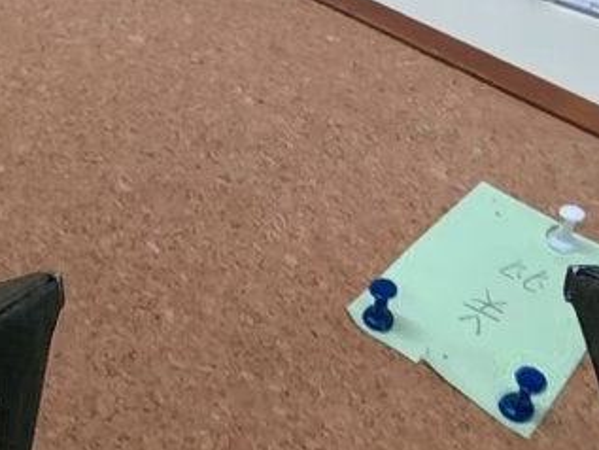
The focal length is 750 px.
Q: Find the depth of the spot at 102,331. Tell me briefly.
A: In camera coordinates, the spot at 102,331 has a depth of 16.7cm.
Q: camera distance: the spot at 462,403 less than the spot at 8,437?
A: No.
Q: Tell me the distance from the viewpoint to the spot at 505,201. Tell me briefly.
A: The distance from the camera to the spot at 505,201 is 22.8cm.
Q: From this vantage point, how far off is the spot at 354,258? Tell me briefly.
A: The spot at 354,258 appears at a camera distance of 19.9cm.
